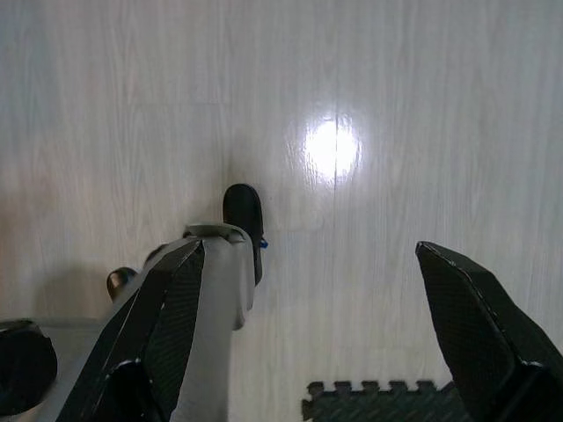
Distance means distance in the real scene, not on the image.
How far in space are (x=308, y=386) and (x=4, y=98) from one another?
0.789 metres

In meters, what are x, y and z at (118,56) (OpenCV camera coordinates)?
(-0.296, -0.270, 0.640)

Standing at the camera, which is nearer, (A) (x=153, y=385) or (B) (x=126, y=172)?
(A) (x=153, y=385)

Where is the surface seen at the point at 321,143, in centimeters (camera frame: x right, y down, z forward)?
(7.2, -11.4, 64.7)

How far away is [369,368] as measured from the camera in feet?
2.282

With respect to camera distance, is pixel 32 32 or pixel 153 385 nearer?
pixel 153 385

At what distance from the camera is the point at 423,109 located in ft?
2.102

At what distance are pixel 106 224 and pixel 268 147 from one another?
0.340 m

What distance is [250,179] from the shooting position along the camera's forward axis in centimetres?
65.5

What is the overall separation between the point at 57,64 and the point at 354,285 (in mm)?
684

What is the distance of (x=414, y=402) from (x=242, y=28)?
30.63 inches

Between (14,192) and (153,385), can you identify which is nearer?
(153,385)

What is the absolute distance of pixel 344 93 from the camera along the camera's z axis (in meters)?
0.639

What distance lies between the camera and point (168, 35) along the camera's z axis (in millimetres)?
632

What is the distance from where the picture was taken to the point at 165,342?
0.076 m

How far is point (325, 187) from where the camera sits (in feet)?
2.160

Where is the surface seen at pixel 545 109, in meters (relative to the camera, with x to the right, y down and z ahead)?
(0.481, -0.176, 0.646)

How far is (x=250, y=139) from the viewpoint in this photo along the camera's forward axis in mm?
647

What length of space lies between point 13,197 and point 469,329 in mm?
805

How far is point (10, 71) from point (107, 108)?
0.190 meters

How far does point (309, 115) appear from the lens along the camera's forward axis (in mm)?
648
